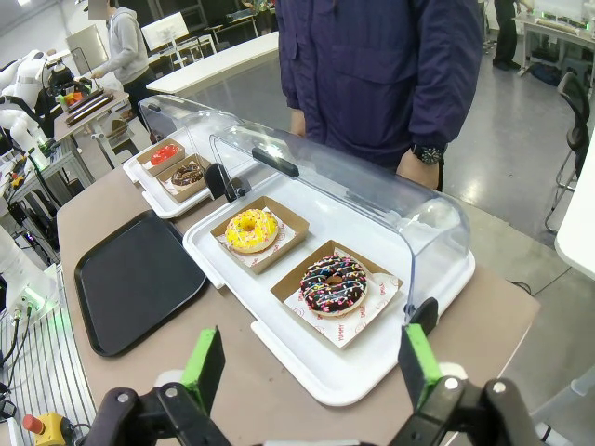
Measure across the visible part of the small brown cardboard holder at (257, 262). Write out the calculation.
Real size ≈ 12.8 cm
Opposite edges: (231, 255), (289, 210)
Apparent size = √((289 − 231)² + (255 − 210)²) = 73 px
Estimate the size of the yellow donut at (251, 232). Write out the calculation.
Real size ≈ 8.9 cm
Opposite edges: (226, 231), (277, 231)
Apparent size = 277 − 226 = 51 px
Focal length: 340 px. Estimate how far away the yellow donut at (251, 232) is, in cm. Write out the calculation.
Depth = focal length × real size / apparent size = 340 × 8.9 / 51 = 59.3 cm
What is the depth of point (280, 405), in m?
0.392
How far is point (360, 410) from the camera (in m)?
0.355
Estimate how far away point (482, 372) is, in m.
0.331
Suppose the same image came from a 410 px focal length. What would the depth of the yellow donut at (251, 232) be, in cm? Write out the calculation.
Depth = focal length × real size / apparent size = 410 × 8.9 / 51 = 71.5 cm
